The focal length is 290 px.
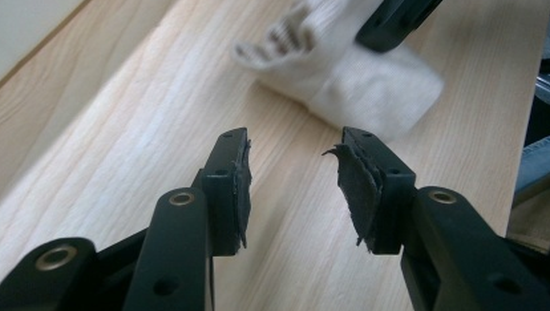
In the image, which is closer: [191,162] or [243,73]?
[191,162]

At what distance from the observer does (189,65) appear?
167mm

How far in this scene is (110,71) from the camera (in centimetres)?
15.9

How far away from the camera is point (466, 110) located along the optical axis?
183mm

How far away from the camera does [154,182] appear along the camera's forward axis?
14.4cm

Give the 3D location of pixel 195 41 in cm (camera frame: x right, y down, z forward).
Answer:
(-4.7, -6.8, 17.2)

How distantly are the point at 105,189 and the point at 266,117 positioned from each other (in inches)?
3.52

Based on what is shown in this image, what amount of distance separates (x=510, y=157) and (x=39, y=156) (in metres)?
0.26

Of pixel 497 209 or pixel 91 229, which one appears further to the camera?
pixel 497 209

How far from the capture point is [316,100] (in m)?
0.14

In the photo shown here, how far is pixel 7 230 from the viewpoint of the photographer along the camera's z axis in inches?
5.06

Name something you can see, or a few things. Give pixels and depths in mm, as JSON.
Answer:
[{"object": "sock", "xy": [346, 69], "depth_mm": 130}]

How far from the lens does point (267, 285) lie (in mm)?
136

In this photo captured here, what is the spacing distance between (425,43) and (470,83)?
0.131 ft

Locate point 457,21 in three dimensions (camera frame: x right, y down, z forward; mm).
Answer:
(132, -97, 207)

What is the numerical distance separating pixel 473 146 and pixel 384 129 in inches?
3.08

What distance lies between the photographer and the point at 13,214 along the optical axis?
0.429 feet

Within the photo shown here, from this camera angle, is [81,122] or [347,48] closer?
[347,48]
